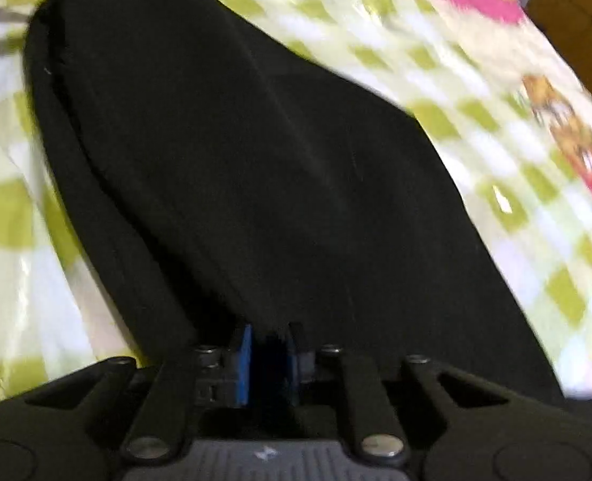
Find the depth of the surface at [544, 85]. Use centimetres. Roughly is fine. Maybe 65cm.
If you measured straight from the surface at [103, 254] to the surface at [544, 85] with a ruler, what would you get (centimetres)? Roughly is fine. Looks like 83cm.
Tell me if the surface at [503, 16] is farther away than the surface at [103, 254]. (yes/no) yes
